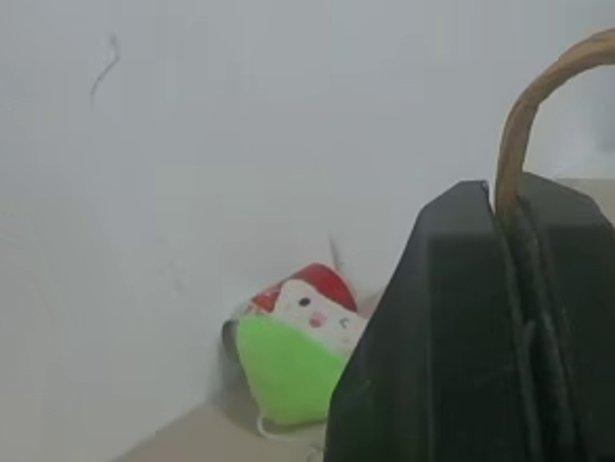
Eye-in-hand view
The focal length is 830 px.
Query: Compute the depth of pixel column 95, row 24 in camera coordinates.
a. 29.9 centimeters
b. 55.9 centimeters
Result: b.
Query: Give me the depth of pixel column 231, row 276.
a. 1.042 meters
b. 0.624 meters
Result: b.
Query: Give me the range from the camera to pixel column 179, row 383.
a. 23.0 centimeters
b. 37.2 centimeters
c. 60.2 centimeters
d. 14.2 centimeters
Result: c.
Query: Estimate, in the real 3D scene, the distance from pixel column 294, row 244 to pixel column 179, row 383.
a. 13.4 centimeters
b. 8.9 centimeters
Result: a.
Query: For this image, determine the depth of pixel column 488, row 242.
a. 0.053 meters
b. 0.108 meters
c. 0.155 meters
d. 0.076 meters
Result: d.
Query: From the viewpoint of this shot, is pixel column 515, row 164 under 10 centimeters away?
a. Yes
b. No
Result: a.
